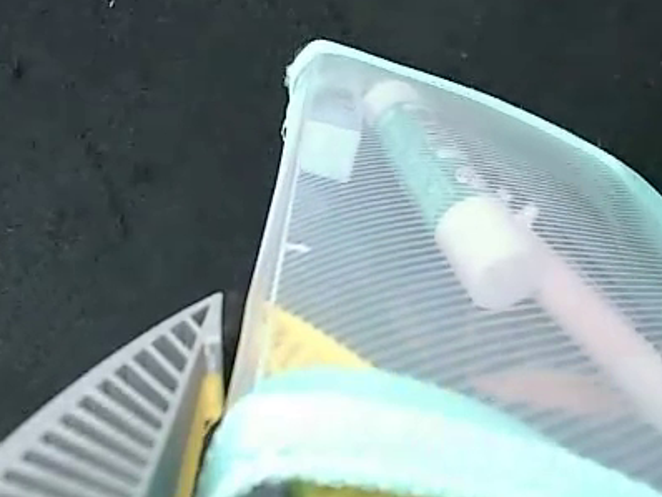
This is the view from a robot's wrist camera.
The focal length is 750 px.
Prompt: distance from camera to pixel column 90, row 230?
a) 468 millimeters
b) 265 millimeters
Response: b) 265 millimeters

Prompt: Estimate the distance between the camera and pixel column 200, row 117.
a) 141 millimeters
b) 265 millimeters
Response: b) 265 millimeters

Prompt: Pixel column 396, row 22 is how far from the camera?
a) 140 millimeters
b) 269 millimeters
Response: b) 269 millimeters

Prompt: If you measured straight from pixel column 170, row 300 to pixel column 90, row 230 with a ruler, what would you get?
a) 38 millimeters
b) 25 millimeters
Response: a) 38 millimeters

Prompt: Distance from pixel column 67, row 226 to pixel column 396, row 22?
a) 201 millimeters
b) 66 millimeters
c) 139 millimeters
d) 96 millimeters
Response: c) 139 millimeters

